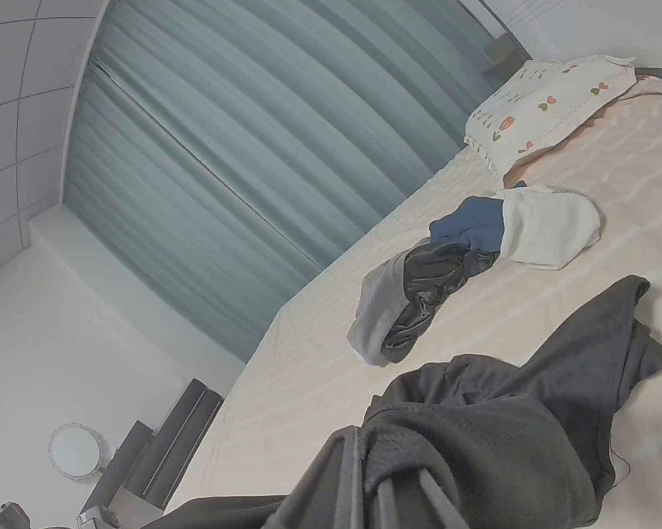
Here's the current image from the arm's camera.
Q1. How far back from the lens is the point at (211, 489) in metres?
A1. 0.71 m

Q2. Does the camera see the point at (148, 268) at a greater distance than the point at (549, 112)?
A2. Yep

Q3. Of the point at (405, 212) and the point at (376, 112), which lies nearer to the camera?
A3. The point at (405, 212)

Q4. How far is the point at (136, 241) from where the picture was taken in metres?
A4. 2.45 m

